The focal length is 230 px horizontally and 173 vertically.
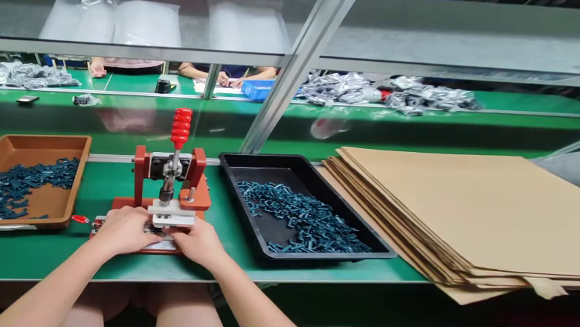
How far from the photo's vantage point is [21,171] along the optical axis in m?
0.35

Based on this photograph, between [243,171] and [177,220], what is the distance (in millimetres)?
405

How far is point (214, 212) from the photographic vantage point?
21.71 inches

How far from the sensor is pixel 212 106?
1175 millimetres

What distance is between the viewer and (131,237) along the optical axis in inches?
11.62

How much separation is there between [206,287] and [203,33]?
75.8cm

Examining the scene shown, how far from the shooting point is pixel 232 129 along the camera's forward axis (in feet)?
5.64

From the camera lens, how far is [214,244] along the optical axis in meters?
0.38

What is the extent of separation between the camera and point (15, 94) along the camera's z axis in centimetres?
75.0

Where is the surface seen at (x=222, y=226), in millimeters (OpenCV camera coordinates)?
(-130, 187, 527)

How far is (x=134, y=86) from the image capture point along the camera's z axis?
4.133 feet

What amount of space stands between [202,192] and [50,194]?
36.8cm

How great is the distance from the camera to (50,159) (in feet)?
1.40

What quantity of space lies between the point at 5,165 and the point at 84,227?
1.141 ft

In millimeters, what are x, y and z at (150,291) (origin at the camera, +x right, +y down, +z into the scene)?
(-455, 649, 736)

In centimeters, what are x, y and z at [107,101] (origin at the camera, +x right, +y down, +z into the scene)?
(-105.7, -56.7, 121.4)
